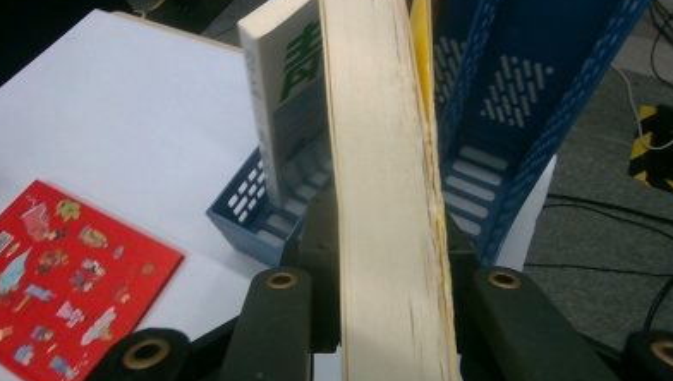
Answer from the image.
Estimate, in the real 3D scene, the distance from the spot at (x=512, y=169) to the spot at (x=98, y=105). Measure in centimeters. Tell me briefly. Best guess: 58.4 cm.
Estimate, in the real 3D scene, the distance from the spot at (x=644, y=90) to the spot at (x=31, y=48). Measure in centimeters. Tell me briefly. Best guess: 213.0 cm.
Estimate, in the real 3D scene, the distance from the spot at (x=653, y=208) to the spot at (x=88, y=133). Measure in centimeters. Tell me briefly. Best guess: 141.7 cm.
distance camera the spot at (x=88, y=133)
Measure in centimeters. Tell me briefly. Somewhere near 52.8 cm.
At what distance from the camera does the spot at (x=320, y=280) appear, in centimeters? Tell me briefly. Around 7.8 cm.
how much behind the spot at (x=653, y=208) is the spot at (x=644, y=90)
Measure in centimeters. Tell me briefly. Around 22.9 cm, I think.
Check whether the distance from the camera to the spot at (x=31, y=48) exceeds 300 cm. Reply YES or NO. NO
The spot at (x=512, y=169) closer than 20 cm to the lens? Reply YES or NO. NO
